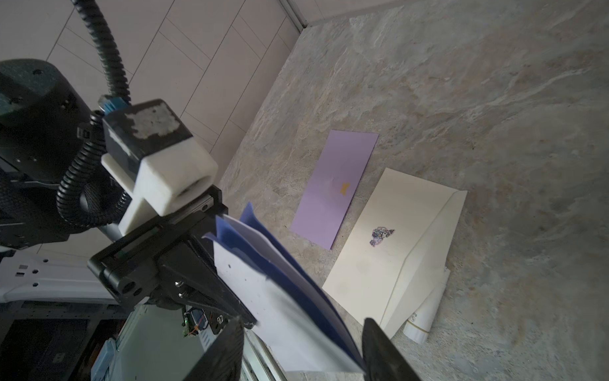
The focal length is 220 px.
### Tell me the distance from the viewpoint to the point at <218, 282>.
153 millimetres or so.

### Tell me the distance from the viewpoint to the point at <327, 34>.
660 millimetres or so.

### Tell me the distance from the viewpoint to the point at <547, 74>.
309 millimetres or so.

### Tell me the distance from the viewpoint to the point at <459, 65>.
385 millimetres or so.

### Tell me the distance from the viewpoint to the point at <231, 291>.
155 millimetres or so.

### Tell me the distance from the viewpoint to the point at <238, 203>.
615 millimetres or so.

